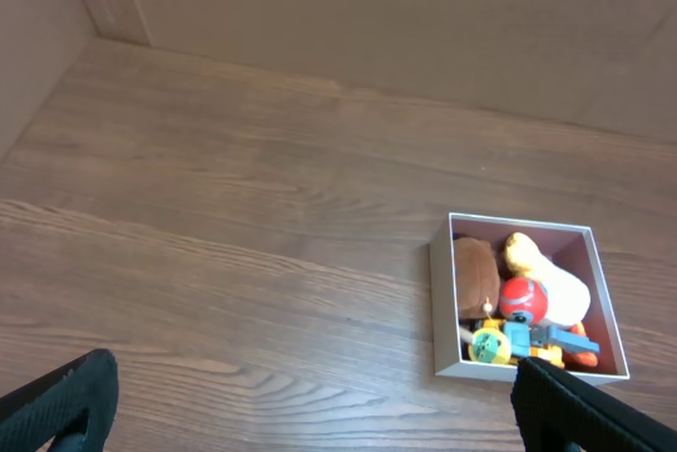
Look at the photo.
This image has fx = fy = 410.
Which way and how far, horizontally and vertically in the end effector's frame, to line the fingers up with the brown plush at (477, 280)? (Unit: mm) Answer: Right by 193 mm, down by 206 mm
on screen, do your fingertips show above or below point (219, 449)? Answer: Above
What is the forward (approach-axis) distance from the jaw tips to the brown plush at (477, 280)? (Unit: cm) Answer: About 35.0 cm
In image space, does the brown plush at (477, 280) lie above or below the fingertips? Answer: Above
